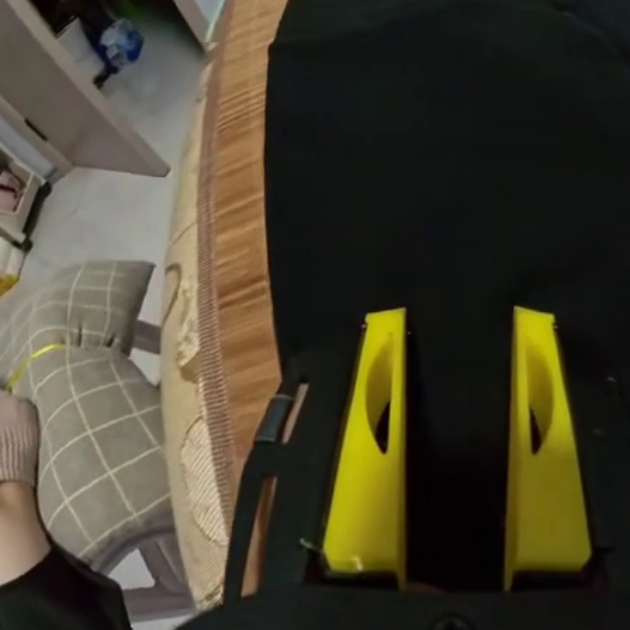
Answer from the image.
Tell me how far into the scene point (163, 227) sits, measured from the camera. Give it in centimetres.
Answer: 136.4 cm
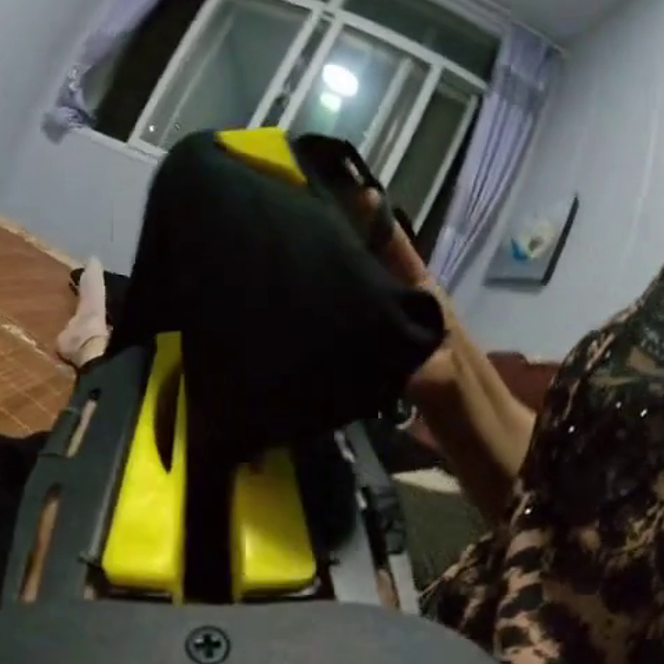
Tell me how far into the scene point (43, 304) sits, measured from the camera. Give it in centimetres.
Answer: 93.6 cm
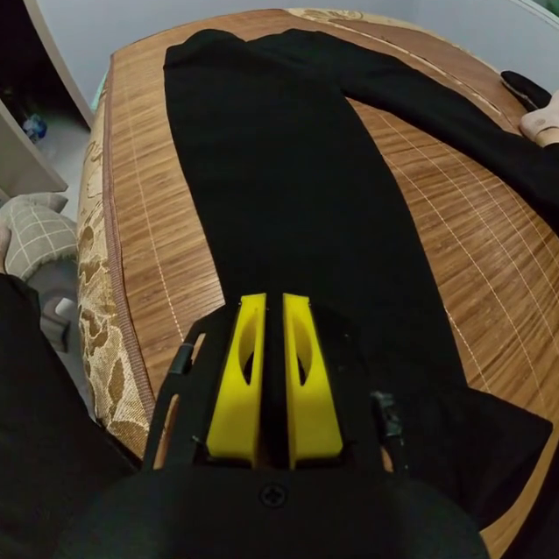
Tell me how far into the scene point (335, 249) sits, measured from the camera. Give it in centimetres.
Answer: 22.5 cm
